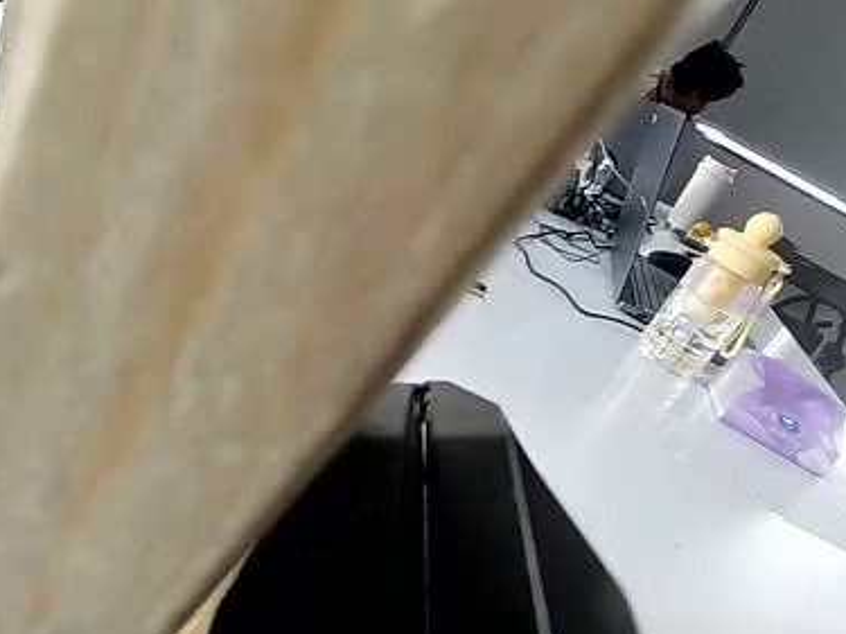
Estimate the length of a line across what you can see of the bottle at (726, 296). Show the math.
Real size ≈ 8.5 cm
Edges: (688, 269), (754, 316)
Size in pixels = √((754 − 688)² + (316 − 269)²) = 81 px
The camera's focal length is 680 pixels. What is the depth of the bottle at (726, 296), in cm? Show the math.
Depth = focal length × real size / size in pixels = 680 × 8.5 / 81 = 71.4 cm
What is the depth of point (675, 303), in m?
0.769
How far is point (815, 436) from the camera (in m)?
0.678
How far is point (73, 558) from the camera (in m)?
0.064
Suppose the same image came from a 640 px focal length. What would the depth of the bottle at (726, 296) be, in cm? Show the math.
Depth = focal length × real size / size in pixels = 640 × 8.5 / 81 = 67.2 cm
